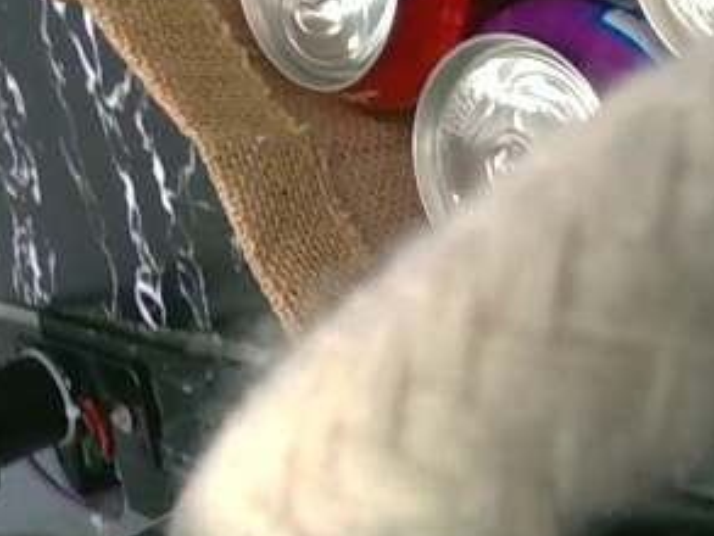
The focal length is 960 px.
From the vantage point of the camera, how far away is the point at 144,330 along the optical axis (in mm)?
560

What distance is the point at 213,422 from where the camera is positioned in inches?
21.19

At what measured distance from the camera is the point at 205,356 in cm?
52.4

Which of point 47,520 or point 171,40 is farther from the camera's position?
point 47,520

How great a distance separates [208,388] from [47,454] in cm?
23.8

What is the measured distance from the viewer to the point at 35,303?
0.653m

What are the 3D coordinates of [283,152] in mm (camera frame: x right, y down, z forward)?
(-16, -26, 217)

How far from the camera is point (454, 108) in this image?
0.199m

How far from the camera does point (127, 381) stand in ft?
1.926

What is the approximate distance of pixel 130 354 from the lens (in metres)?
0.578

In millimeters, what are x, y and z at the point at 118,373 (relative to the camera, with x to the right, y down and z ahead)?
(-141, 63, 591)

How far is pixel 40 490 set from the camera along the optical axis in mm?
745

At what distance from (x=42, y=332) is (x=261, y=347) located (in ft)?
0.758

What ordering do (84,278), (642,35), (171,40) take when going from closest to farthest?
1. (642,35)
2. (171,40)
3. (84,278)

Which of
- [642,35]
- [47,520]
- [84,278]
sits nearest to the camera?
[642,35]

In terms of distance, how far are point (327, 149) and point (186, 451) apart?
0.382 m

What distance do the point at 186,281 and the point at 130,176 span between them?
64 millimetres

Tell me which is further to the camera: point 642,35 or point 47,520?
point 47,520

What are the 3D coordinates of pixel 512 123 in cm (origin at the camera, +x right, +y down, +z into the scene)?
(3.2, -2.9, 19.2)

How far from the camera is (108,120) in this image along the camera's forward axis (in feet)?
1.712

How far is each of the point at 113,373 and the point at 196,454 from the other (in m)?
0.078

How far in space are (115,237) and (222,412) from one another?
11.6cm

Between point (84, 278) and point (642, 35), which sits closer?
point (642, 35)
